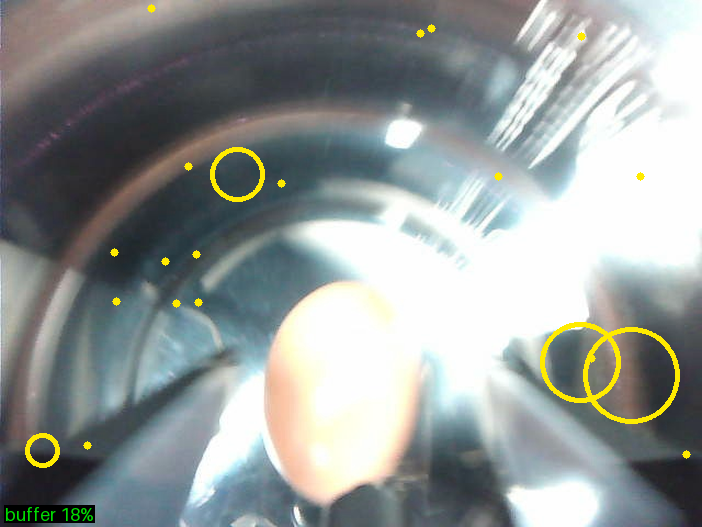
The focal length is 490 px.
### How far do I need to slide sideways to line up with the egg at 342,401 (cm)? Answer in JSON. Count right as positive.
{"right_cm": -0.5}

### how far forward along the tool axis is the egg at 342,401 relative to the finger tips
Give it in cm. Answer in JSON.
{"result_cm": 1.0}

